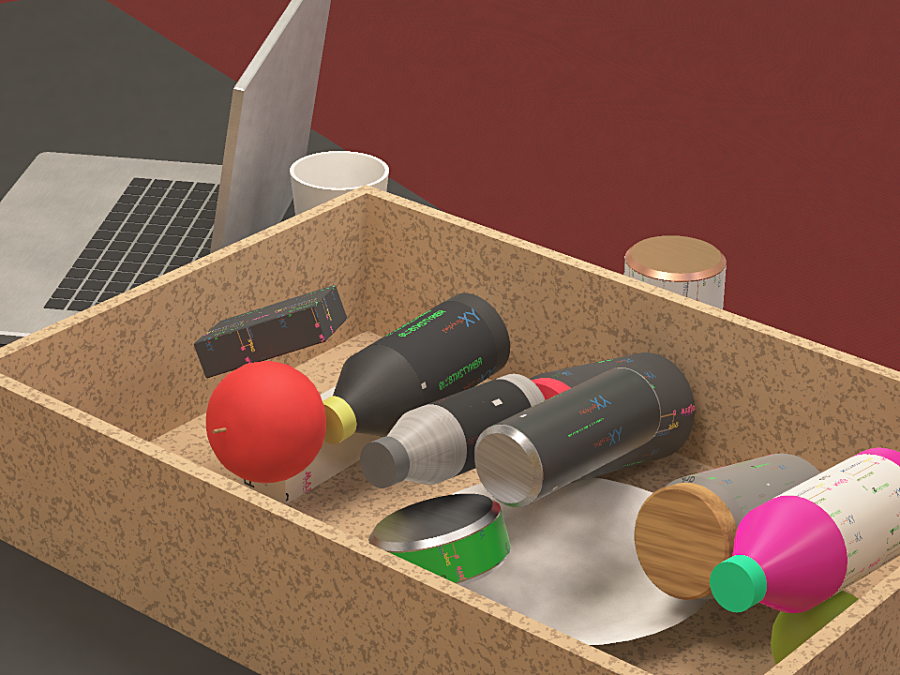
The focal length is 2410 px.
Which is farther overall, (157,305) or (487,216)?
(487,216)

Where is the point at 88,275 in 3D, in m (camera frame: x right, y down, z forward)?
(-0.291, -0.050, 1.944)

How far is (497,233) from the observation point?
1767 millimetres

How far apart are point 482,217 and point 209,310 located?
6.883 feet

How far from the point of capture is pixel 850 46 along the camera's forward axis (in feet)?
14.888

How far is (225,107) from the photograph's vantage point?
7.575 ft

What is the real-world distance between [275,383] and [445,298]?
0.274 meters

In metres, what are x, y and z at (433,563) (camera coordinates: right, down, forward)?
(-0.010, 0.138, 1.464)

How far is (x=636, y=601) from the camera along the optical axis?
1537 mm

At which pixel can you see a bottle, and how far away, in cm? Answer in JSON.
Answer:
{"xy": [815, 537], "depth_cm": 137.9}

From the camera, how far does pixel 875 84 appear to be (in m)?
4.358

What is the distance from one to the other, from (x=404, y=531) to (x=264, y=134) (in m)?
0.486

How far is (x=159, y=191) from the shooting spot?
6.869ft

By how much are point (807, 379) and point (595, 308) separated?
177 millimetres

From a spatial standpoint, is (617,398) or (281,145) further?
(281,145)

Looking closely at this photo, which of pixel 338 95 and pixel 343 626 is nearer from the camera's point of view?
pixel 343 626

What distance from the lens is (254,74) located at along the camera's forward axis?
175.9cm

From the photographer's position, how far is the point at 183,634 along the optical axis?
150.9cm
